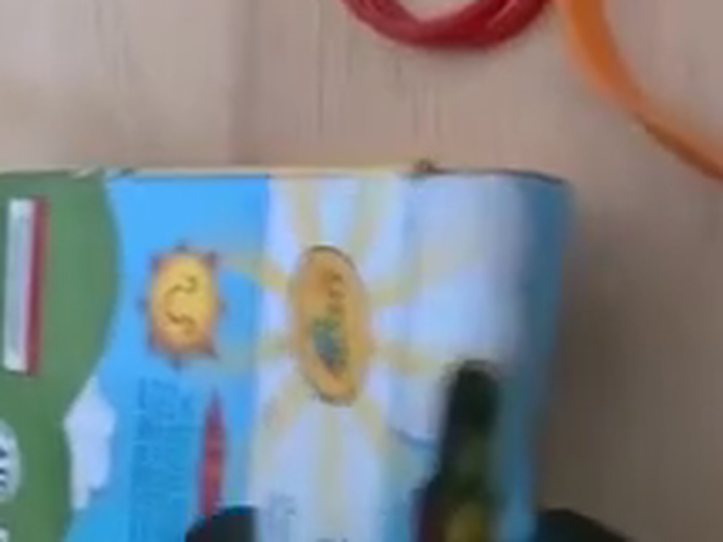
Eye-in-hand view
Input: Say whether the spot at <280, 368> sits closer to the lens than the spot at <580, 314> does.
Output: yes
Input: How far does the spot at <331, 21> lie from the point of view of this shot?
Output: Close to 6.2 inches.
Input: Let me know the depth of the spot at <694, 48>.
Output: It's 4.9 inches away.
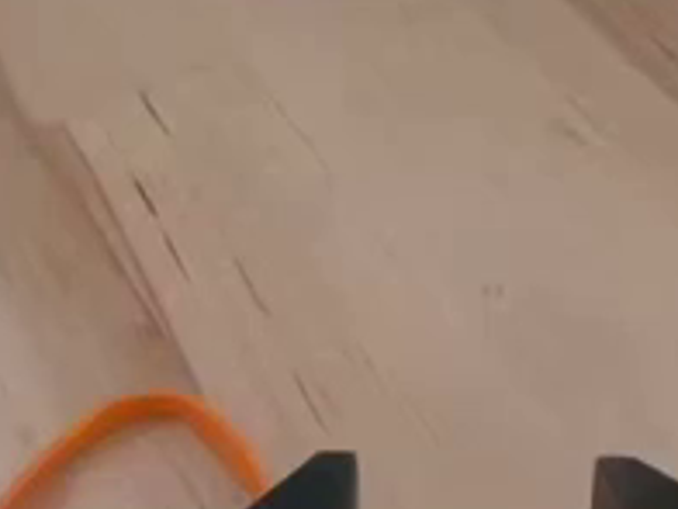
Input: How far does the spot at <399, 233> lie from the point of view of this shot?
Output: Close to 8.0 inches.
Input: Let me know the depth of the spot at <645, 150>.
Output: It's 8.5 inches away.
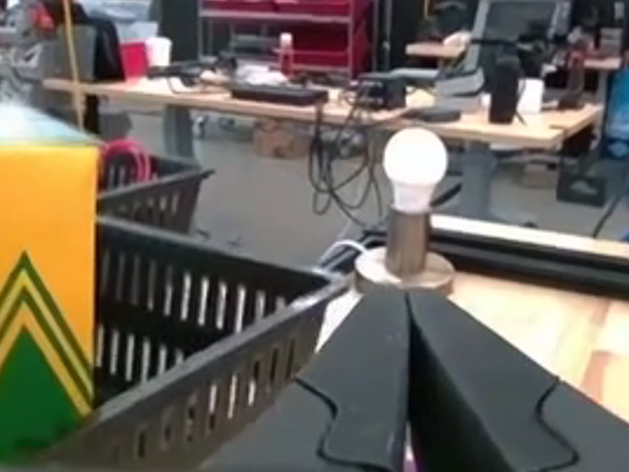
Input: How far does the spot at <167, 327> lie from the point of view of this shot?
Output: Close to 9.0 inches.
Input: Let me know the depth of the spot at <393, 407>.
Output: It's 2.8 inches away.
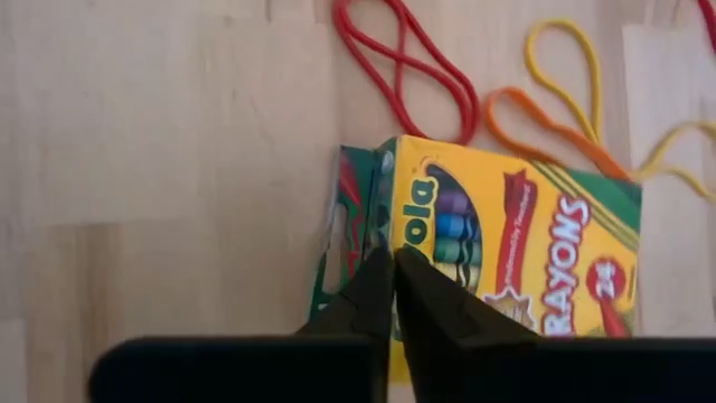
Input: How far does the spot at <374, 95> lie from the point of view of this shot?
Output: Close to 5.1 inches.
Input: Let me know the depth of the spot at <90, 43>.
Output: It's 4.1 inches away.
